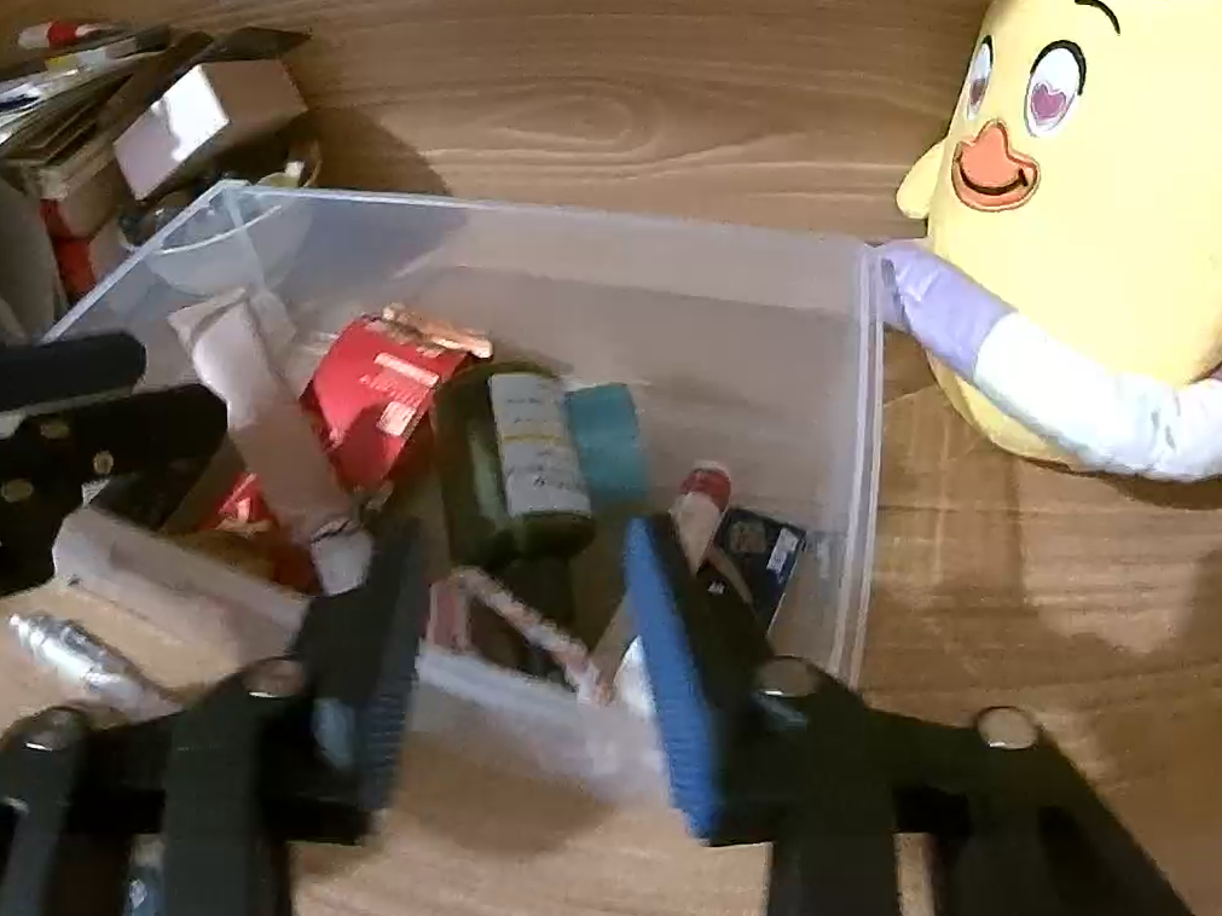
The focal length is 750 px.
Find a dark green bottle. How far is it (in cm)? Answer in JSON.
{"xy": [505, 454], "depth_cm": 19.8}
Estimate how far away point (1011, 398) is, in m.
0.165
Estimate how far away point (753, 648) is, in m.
0.084
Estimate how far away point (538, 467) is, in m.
0.197
